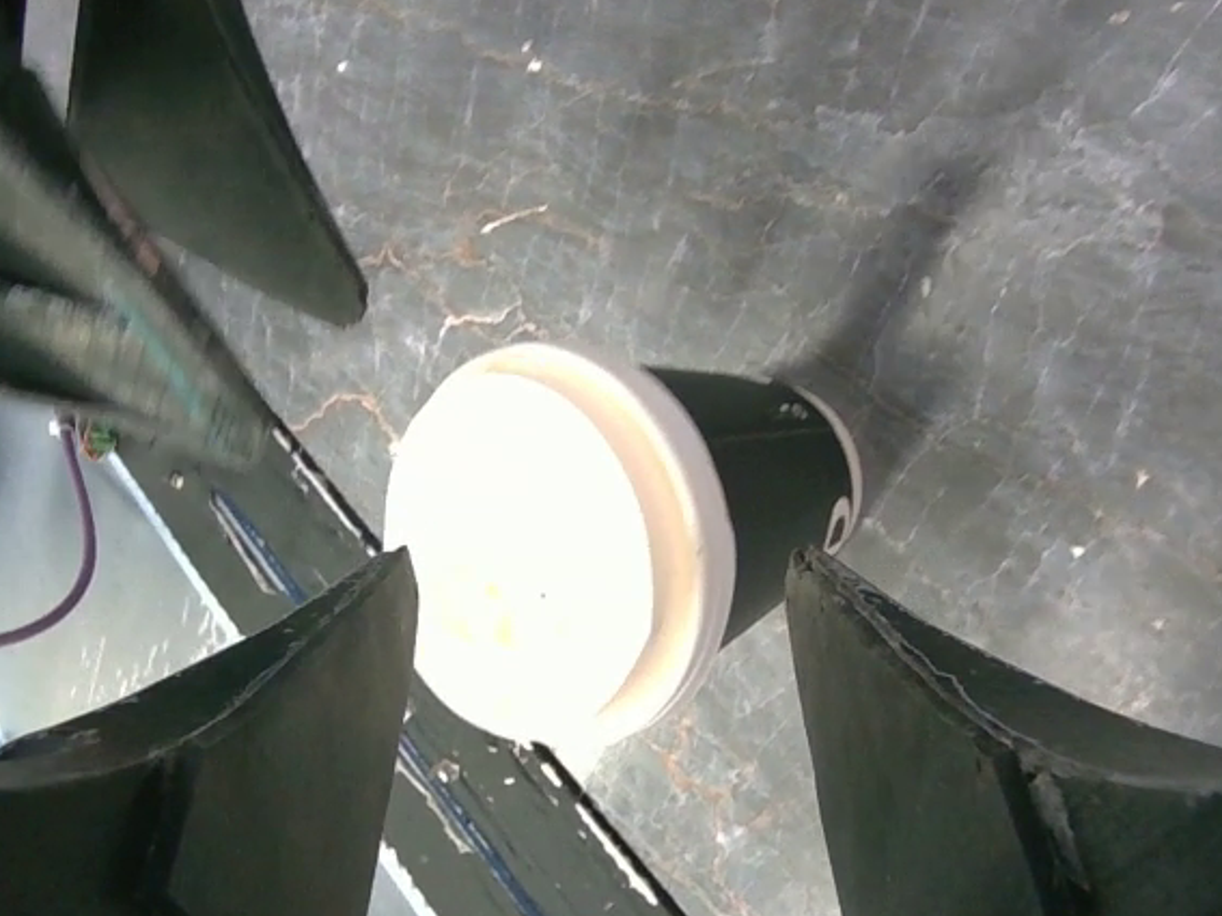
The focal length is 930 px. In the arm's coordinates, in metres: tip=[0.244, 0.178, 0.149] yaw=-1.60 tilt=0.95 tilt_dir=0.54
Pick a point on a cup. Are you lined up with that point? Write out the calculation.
Cup: at (611, 492)
Spot straight below the gripper: (721, 530)
Error right in the picture: about -0.017 m
Error up in the picture: about 0.008 m
Picture right, in the arm's axes = (cos(yaw), sin(yaw)) = (cos(-1.60), sin(-1.60)) = (-0.029, -1.000)
Picture up, in the arm's axes = (-sin(yaw), cos(yaw)) = (1.000, -0.029)
Move = error right * picture right + error up * picture up = -0.017 * (-0.029, -1.000) + 0.008 * (1.000, -0.029) = (0.008, 0.017) m
New position = tip + move = (0.244, 0.178) + (0.008, 0.017) = (0.252, 0.195) m
Distance to move = sqrt(0.008^2 + 0.017^2) = 0.019 m
Lined up (within 0.02 m)? 0.019 < 0.02, so yes
